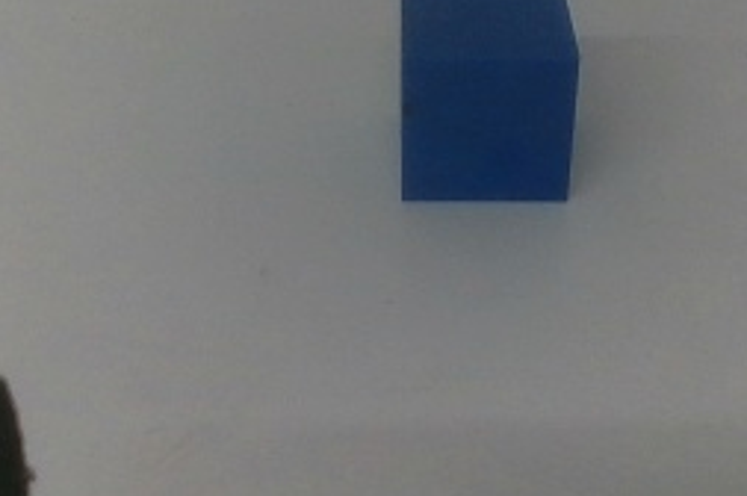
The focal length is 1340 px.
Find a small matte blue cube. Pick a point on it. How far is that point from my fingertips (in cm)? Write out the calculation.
Where the fingertips would meet: at (445, 467), depth ≈ 11.9 cm
Small matte blue cube: at (491, 45), depth ≈ 37.3 cm
Forward = object depth - fingertip depth = 37.3 - 11.9 = 25.4 cm
Right of the fingertips ≈ 2.1 cm
Down from the fingertips ≈ -5.1 cm
Total distance = sqrt(forward^2 + right^2 + down^2) = sqrt(25.4^2 + 2.1^2 + (-5.1)^2) = 26.0 cm
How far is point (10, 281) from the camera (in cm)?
36.9
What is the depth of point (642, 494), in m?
0.306
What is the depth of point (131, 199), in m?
0.402
